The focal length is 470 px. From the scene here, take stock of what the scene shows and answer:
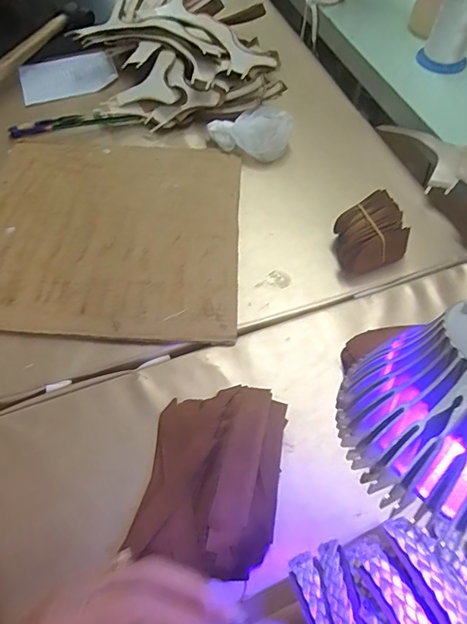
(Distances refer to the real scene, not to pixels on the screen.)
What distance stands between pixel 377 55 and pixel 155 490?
83.0 centimetres

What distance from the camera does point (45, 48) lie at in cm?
67.0

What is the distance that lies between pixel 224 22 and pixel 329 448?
2.048ft

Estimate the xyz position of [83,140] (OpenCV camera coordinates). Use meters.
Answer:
(-0.197, -0.225, 0.604)

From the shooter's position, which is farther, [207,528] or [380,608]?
[207,528]

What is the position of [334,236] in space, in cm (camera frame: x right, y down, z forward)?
(11.4, -8.5, 52.2)

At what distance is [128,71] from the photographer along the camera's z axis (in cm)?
62.6

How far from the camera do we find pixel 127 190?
22.11 inches

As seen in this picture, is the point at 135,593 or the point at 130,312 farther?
the point at 130,312

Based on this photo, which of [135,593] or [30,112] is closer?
[135,593]

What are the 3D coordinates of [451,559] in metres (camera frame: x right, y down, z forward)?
(0.116, 0.131, 0.253)

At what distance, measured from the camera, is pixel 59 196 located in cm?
55.1

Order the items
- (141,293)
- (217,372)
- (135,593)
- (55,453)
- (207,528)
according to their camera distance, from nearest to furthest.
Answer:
(135,593)
(207,528)
(55,453)
(217,372)
(141,293)

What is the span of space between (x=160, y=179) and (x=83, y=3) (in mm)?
398

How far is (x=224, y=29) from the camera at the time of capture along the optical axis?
65.7 cm

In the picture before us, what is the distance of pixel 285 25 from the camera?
27.13 inches

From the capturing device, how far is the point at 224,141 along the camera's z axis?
0.594 metres

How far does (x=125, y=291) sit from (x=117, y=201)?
0.449 ft

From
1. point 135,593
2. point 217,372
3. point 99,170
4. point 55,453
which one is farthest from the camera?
point 99,170

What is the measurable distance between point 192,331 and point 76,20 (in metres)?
0.536

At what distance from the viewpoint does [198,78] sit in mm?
596

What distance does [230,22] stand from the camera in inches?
26.88

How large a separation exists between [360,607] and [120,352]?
295 millimetres
